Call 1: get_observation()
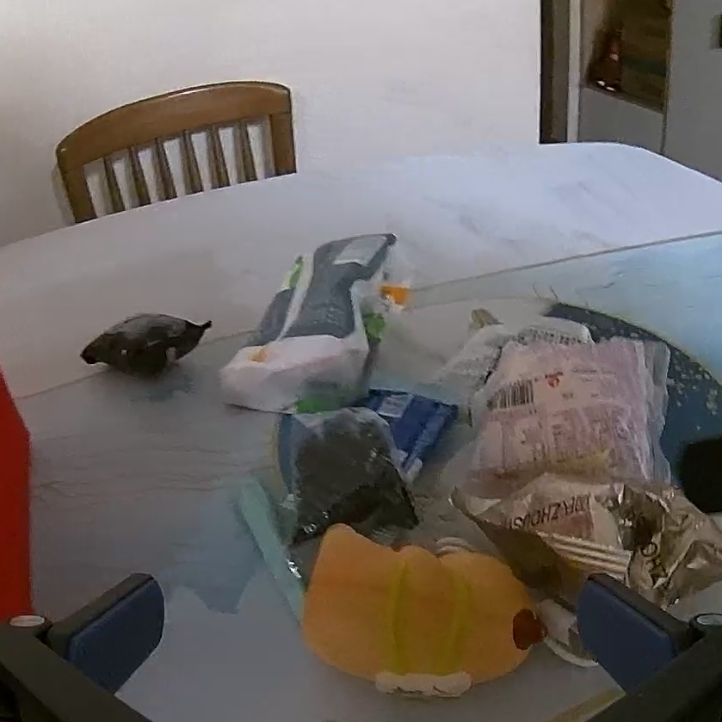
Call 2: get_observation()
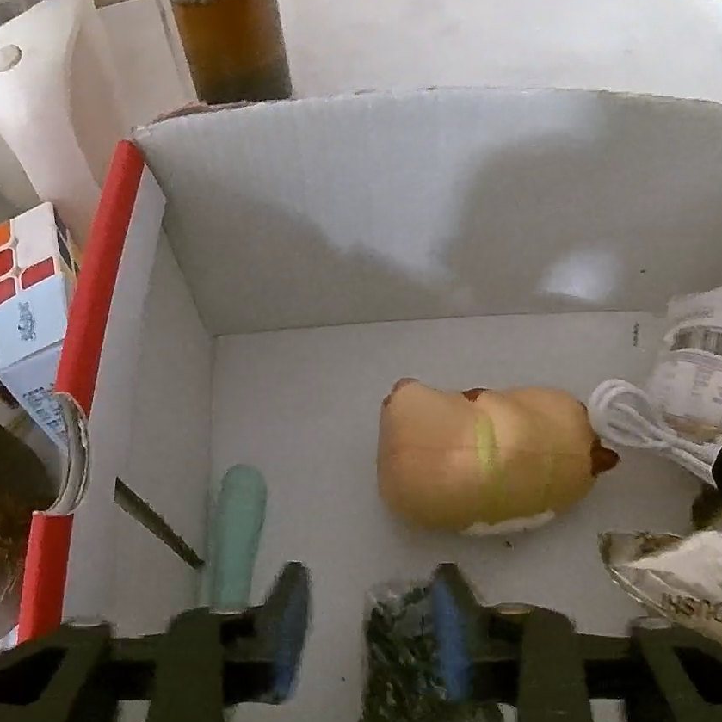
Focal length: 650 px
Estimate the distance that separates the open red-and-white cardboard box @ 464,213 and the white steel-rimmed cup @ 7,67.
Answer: Approx. 196 millimeters
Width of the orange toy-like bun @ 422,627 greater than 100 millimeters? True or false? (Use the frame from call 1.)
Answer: False
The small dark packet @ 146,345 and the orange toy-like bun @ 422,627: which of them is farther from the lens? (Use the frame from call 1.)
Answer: The small dark packet
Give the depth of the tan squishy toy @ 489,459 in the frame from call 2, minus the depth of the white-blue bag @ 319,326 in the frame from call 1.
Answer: -114 millimeters
